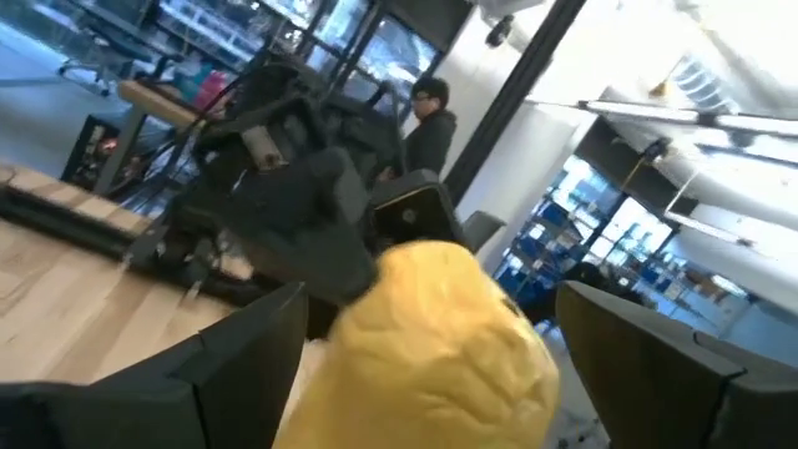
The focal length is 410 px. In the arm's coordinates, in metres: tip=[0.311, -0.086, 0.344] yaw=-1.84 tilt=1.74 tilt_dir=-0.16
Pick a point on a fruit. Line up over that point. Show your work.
Fruit: at (435, 349)
Going straight down, the gripper lands: below the image
Gap right in the image ≈ 0.006 m
Gap up in the image ≈ -0.003 m
Image right, in the arm's axes = (cos(yaw), sin(yaw)) = (cos(-1.84), sin(-1.84)) = (-0.266, -0.964)
Image up, in the arm's axes = (-sin(yaw), cos(yaw)) = (0.964, -0.266)
Move = gap right × image right + gap up × image up = 0.006 × (-0.266, -0.964) + (-0.003) × (0.964, -0.266) = (-0.004, -0.005) m
Target = tip + move = (0.311, -0.086) + (-0.004, -0.005) = (0.307, -0.091) m
Distance to move = √((-0.004)² + (-0.005)²) = 0.006 m
Lined up already (within 0.02 m)? 0.006 < 0.02, so yes
